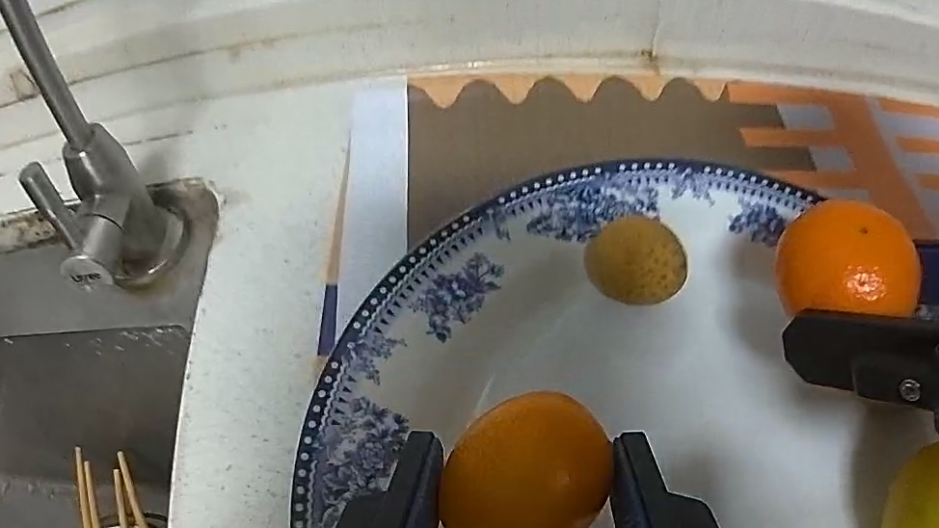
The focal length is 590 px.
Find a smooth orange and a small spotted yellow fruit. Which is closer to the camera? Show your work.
Smooth orange: at (523, 476), depth ≈ 10.5 cm
Small spotted yellow fruit: at (634, 262), depth ≈ 16.0 cm
Depths: 10.5 < 16.0
Closer: smooth orange
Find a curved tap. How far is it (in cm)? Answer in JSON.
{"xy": [88, 212], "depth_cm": 16.0}
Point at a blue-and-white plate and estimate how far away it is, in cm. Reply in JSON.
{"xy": [398, 336], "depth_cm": 15.6}
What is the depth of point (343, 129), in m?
0.218
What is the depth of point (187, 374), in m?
0.161
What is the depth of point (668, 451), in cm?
15.0
